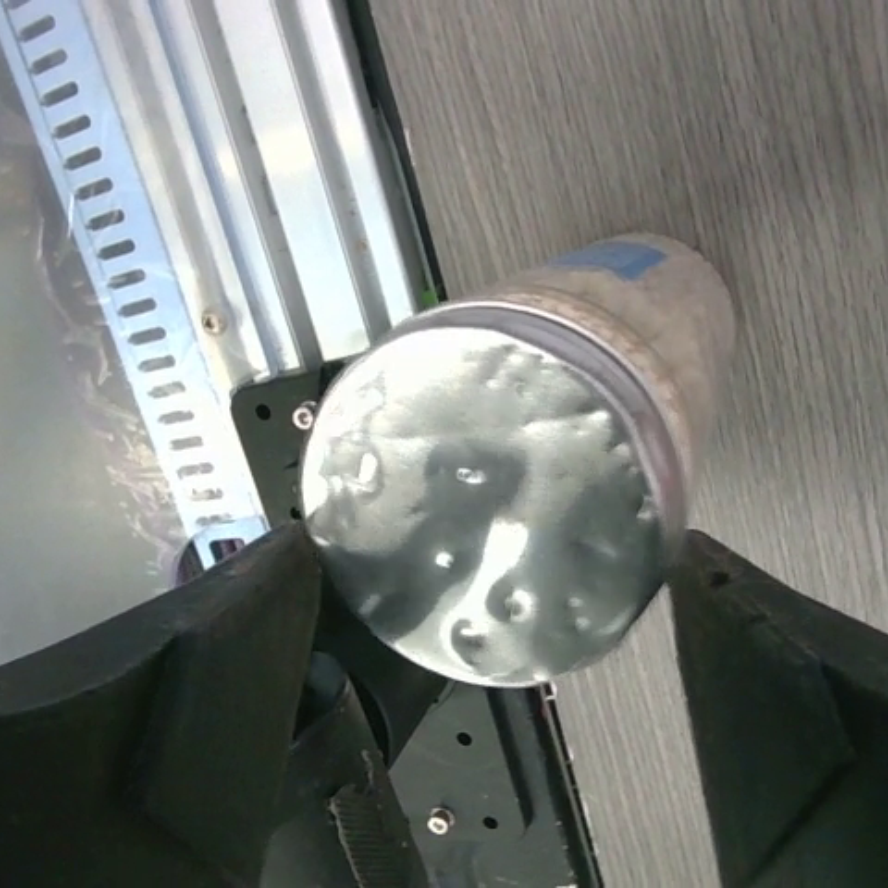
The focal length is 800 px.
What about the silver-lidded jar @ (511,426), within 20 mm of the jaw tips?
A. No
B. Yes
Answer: A.
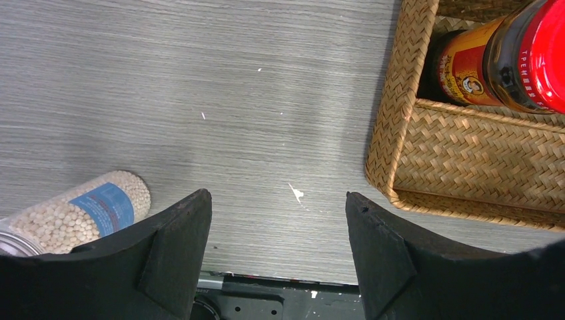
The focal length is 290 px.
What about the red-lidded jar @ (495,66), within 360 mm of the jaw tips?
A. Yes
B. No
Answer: A.
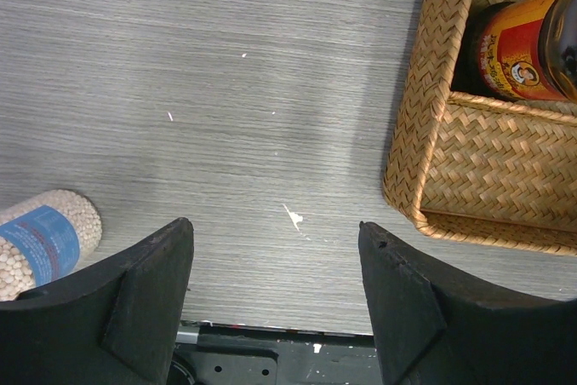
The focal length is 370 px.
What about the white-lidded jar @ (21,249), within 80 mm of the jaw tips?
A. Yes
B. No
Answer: B.
